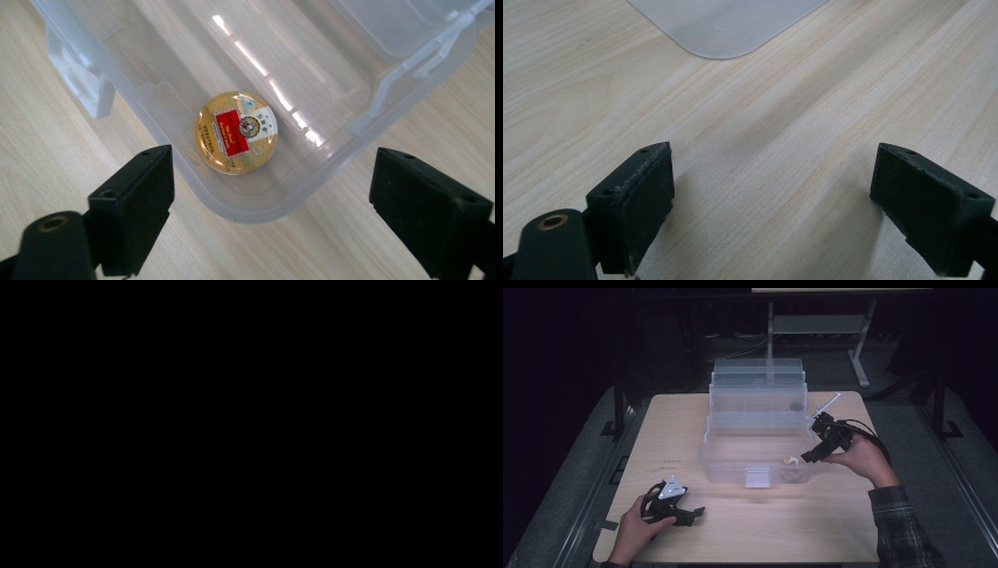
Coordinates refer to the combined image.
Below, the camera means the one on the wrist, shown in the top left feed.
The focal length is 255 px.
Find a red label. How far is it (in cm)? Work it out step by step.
Location: (236, 133)
Edge pixels: (224, 112), (238, 153)
Apparent size = sqrt((238 - 224)^2 + (153 - 112)^2) = 43 px
True size ≈ 3.6 cm
Distance = focal length * true size / apparent size = 255 * 3.6 / 43 = 21.3 cm
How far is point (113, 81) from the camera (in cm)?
14.7
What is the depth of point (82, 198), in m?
0.224
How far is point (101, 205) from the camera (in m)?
0.060
